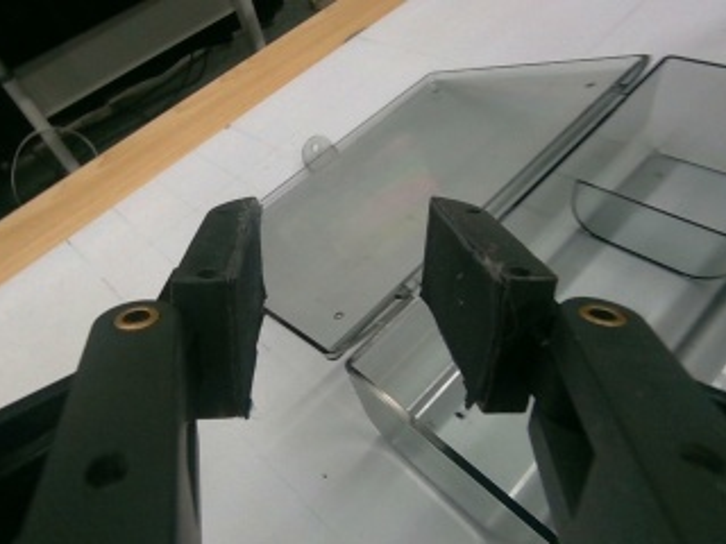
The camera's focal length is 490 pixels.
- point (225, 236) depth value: 0.090 m.
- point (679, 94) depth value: 0.209 m.
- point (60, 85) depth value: 1.301 m.
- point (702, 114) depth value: 0.209 m.
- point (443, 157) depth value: 0.259 m.
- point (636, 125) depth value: 0.213 m.
